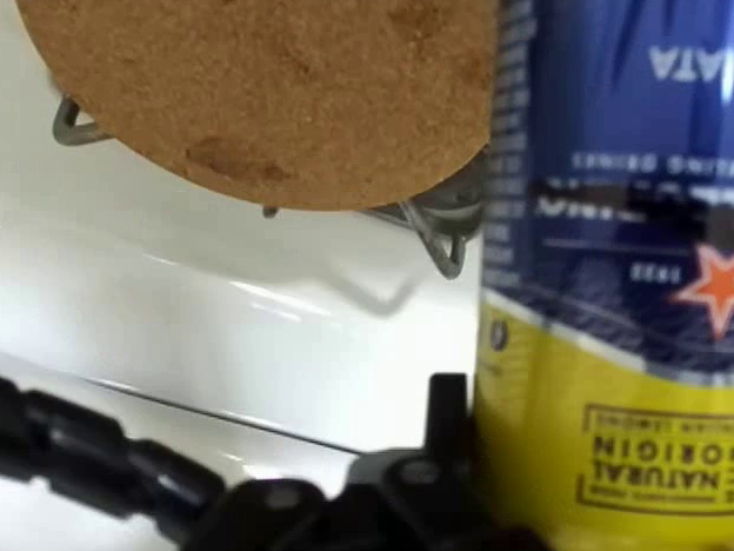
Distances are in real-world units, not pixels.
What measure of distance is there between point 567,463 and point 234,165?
0.923ft

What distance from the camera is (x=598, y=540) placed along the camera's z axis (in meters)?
0.12

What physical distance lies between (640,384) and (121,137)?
30.3cm

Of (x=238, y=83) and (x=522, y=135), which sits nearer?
(x=522, y=135)

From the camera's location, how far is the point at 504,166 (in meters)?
0.14

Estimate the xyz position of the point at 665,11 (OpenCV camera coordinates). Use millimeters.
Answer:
(41, -36, 117)

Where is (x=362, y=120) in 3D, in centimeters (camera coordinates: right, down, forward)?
(-0.1, -6.1, 35.1)

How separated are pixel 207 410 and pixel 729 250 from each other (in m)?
0.40

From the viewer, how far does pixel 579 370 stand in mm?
124

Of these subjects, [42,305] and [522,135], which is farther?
[42,305]

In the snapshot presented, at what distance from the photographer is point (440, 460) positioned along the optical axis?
0.412 feet

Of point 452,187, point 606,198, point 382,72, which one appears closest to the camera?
point 606,198

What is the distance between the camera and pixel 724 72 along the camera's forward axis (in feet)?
0.38

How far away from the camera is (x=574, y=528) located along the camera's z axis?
12.4cm

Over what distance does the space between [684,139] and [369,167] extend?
0.26 m

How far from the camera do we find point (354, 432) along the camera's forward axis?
19.57 inches

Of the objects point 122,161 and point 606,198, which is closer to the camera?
point 606,198

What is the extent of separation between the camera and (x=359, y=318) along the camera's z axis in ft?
1.67

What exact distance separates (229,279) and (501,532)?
0.41m

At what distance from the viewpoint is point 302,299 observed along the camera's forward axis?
0.50 meters

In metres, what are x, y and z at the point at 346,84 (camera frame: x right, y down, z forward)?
(-0.007, -0.072, 0.336)

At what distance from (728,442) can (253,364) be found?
39.2 cm

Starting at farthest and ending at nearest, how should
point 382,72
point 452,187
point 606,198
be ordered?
point 452,187
point 382,72
point 606,198
